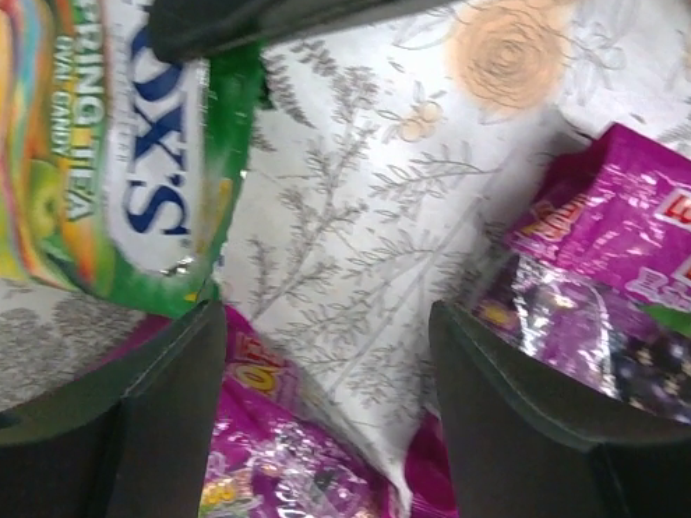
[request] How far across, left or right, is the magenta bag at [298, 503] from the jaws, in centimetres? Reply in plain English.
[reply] From here, 1.2cm left.
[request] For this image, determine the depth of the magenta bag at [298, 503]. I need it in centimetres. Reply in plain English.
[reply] It's roughly 20.0cm from the lens.
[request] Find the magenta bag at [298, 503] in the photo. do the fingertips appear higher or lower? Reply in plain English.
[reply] In the photo, the fingertips appear higher than the magenta bag at [298, 503].
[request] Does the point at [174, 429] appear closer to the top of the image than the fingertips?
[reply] No.
